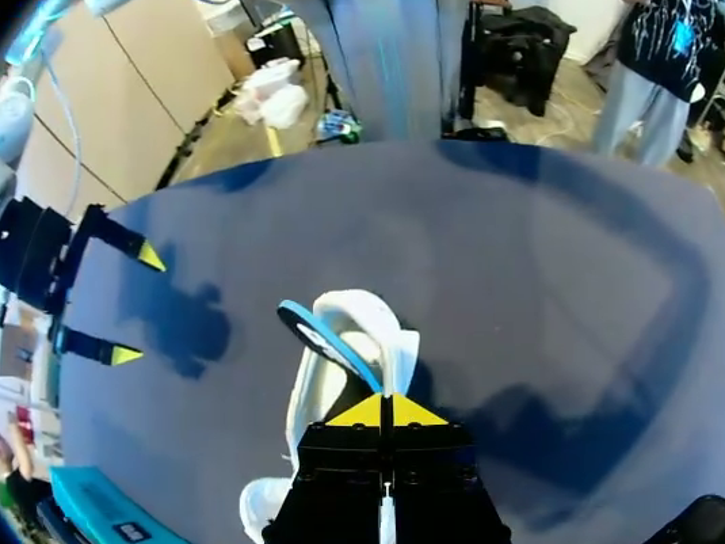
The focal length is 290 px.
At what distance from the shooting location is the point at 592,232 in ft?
0.927

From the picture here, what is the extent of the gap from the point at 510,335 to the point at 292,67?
2331 millimetres

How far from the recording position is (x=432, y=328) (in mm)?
286

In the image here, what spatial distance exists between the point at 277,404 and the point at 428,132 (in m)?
0.747

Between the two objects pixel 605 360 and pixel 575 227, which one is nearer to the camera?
pixel 605 360

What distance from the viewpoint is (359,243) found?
1.133 feet

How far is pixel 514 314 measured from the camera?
10.69 inches

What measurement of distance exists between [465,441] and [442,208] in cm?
30.7

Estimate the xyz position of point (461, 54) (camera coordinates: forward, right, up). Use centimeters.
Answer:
(55.7, 24.0, 57.2)

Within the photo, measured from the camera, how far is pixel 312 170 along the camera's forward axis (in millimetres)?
416

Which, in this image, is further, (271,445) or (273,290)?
(273,290)

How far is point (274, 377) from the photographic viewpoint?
0.988 feet

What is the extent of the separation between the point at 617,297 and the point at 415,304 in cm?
25.6

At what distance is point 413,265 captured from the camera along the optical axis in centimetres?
31.9

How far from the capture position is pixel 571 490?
175mm

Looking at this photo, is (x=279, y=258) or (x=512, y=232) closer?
(x=512, y=232)

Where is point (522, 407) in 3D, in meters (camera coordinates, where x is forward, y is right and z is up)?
(0.232, 0.158, -0.136)
